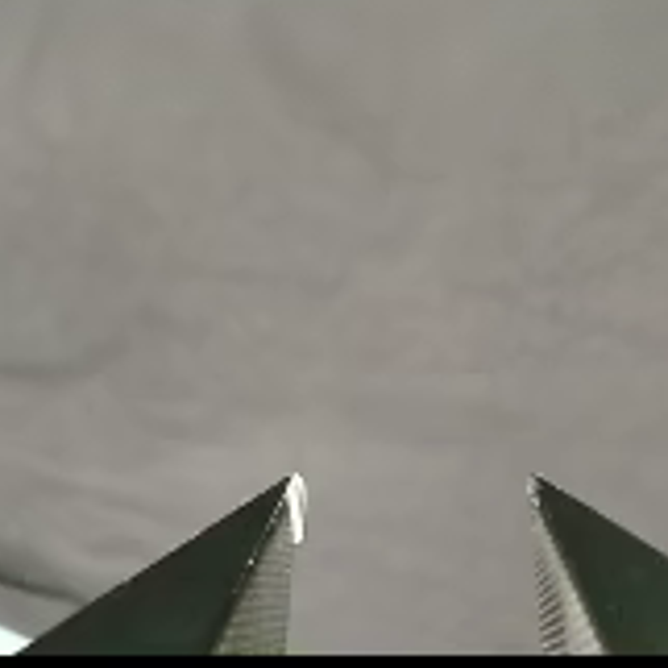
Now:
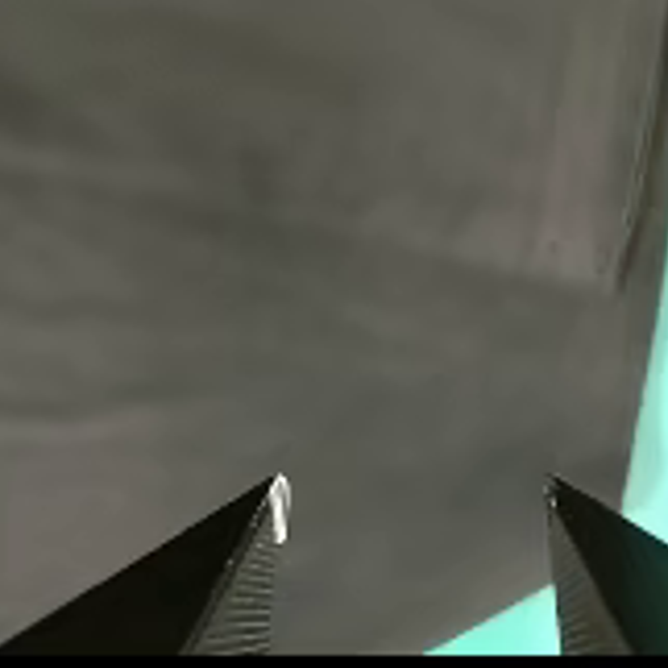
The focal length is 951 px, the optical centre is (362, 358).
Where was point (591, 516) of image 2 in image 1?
on the gripper
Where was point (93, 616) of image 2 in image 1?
on the gripper
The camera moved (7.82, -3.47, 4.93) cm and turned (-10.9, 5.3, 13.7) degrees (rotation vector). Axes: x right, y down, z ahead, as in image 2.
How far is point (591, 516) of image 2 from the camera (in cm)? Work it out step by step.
Match in image 1: it moves with the camera, so can't triangulate
Depth by eye ≈ 14.5 cm
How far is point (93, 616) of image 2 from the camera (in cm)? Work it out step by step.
Match in image 1: it moves with the camera, so can't triangulate
Depth by eye ≈ 11.4 cm
